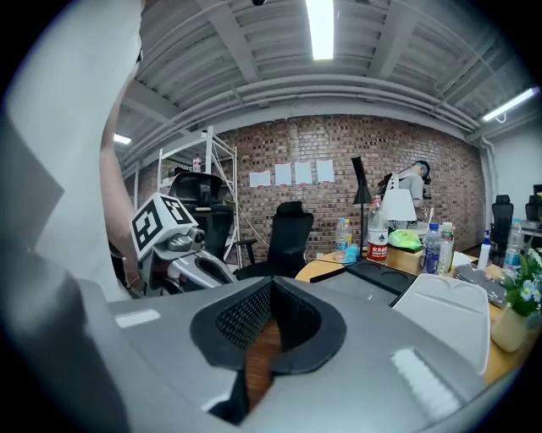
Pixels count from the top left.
how much further is the point at column 199, row 161 than the point at column 380, row 213 from the cam
Answer in feet. A rough figure will do. -> About 3 feet
I'd like the distance from the camera to the point at column 369, row 171. Answer in feet. A rough figure will do. -> About 4 feet
At what distance from the camera does the point at column 366, row 149 appear (feet)? A rough figure will do. -> About 4 feet
From where this photo was taken, how far away is the point at column 289, row 103 (feet)? A rough figure will do. -> About 5 feet
Camera distance of the point at column 379, row 158 (feet)? A rough figure will do. -> About 4 feet
